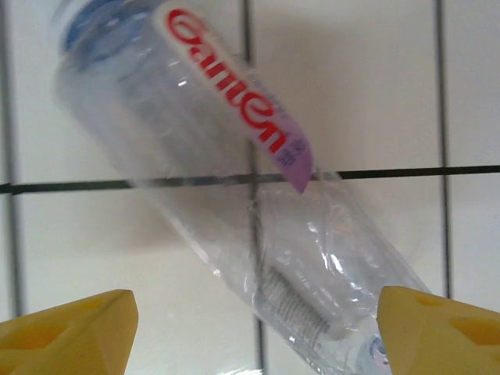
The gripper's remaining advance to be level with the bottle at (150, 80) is 7 cm.
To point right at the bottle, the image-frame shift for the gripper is up.
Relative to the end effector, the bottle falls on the left.
